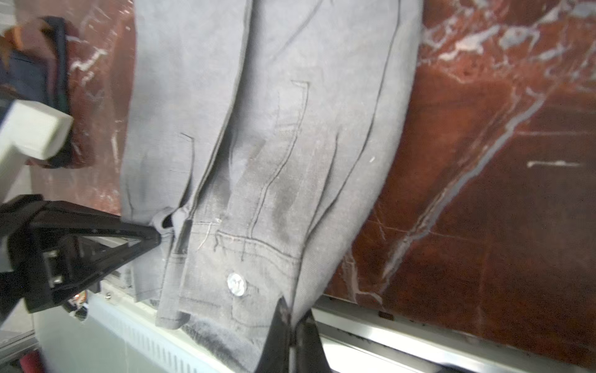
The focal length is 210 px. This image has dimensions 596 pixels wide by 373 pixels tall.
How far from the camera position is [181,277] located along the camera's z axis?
15.6 cm

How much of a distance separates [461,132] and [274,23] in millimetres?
127

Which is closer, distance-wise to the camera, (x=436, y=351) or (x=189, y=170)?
(x=436, y=351)

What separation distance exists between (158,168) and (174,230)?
0.190ft

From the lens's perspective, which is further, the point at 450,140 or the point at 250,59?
the point at 250,59

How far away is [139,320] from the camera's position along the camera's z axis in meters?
0.27

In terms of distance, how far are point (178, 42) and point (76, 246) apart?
0.18 m

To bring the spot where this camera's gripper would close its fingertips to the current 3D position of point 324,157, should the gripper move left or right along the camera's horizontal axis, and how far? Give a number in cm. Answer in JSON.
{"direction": "right", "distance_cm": 2.0}

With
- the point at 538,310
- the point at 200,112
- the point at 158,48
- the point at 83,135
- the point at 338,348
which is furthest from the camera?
the point at 83,135

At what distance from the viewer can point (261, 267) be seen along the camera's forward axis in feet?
0.37

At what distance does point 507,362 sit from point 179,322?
0.20m

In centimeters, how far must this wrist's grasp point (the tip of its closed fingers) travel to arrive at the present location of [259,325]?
2.6

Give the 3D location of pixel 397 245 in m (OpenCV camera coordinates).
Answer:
(0.064, 0.032, 0.125)

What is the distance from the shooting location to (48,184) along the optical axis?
411 mm

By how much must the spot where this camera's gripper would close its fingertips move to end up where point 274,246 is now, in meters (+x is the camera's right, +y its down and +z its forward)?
(-0.007, -0.022, 0.014)

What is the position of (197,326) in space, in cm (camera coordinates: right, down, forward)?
(-7.1, 9.9, 16.1)

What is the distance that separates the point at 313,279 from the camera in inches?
3.68

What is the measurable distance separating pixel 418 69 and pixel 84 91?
16.83 inches

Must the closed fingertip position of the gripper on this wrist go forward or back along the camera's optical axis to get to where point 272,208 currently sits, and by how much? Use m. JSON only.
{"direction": "forward", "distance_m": 0.025}

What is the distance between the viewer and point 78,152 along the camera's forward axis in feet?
1.09

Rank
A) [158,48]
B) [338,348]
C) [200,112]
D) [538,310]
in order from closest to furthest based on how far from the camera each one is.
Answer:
[538,310] < [338,348] < [200,112] < [158,48]

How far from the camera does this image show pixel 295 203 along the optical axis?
11.6 centimetres

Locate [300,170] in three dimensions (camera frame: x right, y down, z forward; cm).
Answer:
(0.6, -1.0, 12.3)

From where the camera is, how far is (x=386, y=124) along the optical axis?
0.11 metres

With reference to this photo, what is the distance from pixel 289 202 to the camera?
4.64 inches

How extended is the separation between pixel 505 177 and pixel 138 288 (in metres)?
0.29
